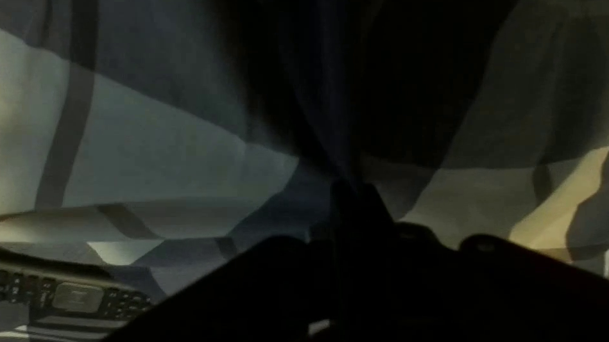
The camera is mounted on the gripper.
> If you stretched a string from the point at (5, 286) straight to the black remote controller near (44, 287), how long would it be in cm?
2.6cm
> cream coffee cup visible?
No
